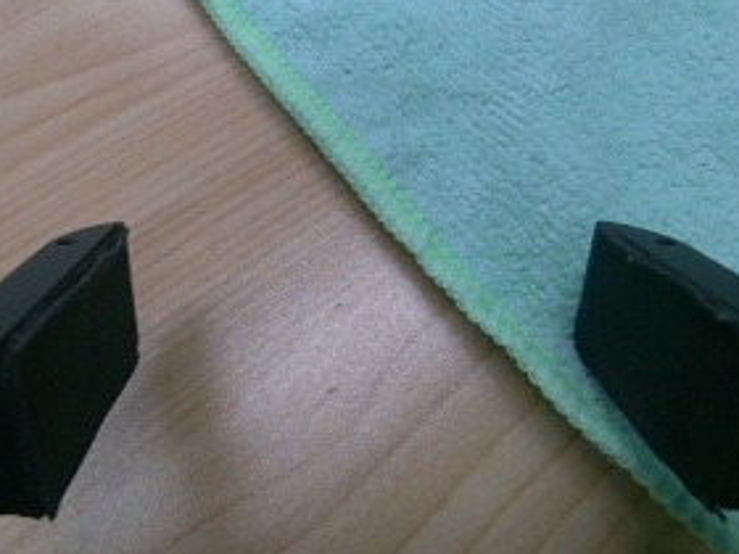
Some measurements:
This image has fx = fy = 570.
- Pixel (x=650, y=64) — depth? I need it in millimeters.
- Depth: 127 mm.
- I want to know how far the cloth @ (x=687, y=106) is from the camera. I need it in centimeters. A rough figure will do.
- Approximately 12 cm.
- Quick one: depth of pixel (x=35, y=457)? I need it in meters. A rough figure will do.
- The depth is 0.07 m.
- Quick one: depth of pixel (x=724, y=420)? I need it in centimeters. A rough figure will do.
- Close to 7 cm.
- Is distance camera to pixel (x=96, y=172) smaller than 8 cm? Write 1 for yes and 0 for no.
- 0
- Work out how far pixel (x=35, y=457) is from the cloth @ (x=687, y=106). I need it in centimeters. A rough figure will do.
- Straight line: 13 cm.
